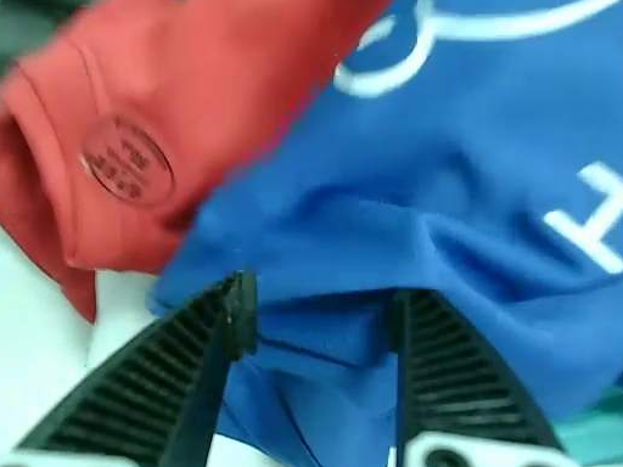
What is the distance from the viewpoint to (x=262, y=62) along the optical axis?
17.6 centimetres

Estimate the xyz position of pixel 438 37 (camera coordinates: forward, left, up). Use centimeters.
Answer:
(13.6, -3.1, 4.8)

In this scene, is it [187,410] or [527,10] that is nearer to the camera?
[187,410]

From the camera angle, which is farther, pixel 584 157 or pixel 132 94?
pixel 132 94

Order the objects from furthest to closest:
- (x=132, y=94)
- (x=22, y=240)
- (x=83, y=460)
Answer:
(x=22, y=240)
(x=132, y=94)
(x=83, y=460)

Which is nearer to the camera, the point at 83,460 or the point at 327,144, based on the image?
the point at 83,460

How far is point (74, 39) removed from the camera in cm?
18.7

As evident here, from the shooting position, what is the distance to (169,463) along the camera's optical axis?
82 millimetres

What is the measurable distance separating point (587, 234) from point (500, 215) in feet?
0.062

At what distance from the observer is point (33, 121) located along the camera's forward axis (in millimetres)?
175

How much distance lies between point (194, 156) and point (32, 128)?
0.054 m

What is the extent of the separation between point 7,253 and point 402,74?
8.00 inches

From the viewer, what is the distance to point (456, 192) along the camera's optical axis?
13.7 centimetres

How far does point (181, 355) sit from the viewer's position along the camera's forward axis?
0.101m

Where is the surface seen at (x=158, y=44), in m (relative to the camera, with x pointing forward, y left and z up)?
(0.181, 0.052, 0.064)

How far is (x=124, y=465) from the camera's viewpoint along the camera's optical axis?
0.247 ft

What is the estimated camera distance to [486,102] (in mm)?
132

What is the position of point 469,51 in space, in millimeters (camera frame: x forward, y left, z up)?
(133, -38, 44)

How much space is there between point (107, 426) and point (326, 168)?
8.5 cm

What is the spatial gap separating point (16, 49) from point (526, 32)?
226 mm

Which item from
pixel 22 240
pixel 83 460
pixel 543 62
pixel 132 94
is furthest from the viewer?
pixel 22 240

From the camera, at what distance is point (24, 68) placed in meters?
0.181
